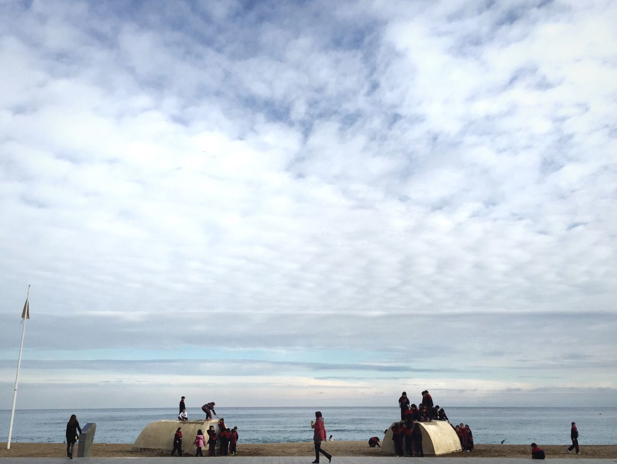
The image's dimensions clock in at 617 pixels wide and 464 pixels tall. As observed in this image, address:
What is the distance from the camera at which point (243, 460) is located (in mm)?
17609

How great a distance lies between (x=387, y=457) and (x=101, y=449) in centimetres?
1577

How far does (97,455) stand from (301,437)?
4199cm

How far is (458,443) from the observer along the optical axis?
24.1m

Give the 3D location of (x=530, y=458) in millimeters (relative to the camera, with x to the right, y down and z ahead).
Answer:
(8534, 8720, 19828)

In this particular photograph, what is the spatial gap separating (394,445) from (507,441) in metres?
43.2

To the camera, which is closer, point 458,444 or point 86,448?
point 86,448

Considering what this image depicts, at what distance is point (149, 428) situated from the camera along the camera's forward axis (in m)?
25.5

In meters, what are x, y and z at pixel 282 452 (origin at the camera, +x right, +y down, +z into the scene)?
(-1.33, 11.37, 26.66)

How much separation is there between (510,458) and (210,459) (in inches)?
452

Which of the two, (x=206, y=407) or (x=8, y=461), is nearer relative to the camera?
(x=8, y=461)

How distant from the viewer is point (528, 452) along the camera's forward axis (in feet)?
85.3

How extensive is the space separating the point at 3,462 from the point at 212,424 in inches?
381

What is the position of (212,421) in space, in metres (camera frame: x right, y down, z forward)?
(-4.57, 9.05, 24.61)

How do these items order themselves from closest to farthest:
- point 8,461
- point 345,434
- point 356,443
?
point 8,461, point 356,443, point 345,434

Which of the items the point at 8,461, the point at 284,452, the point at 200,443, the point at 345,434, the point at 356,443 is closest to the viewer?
the point at 8,461

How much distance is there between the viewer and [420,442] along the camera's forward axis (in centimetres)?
2189

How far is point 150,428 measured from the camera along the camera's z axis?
25406 mm

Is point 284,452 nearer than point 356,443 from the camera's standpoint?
Yes

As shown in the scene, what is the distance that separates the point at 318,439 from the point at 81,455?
914cm

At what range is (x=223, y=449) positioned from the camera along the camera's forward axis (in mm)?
23344

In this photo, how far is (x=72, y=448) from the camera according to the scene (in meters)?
18.2

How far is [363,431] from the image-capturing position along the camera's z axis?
3024 inches
